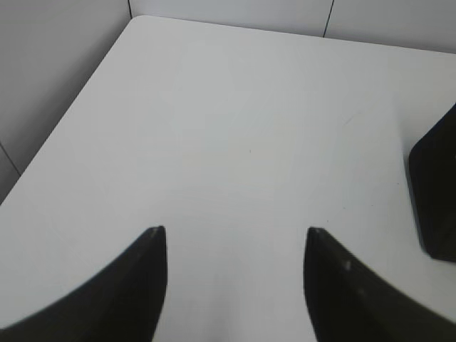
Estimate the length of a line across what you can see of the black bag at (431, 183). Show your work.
Actual span ≈ 13.4 cm
Edges: (431, 129), (431, 256)
Span in pixels = 256 - 129 = 127 px
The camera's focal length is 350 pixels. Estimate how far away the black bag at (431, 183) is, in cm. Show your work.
Depth = focal length · actual span / span in pixels = 350 · 13.4 / 127 = 36.9 cm
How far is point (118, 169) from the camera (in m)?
0.38
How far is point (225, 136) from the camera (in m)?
0.43
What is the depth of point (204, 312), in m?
0.29
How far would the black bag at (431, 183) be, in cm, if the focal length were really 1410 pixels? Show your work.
Depth = focal length · actual span / span in pixels = 1410 · 13.4 / 127 = 148.8 cm
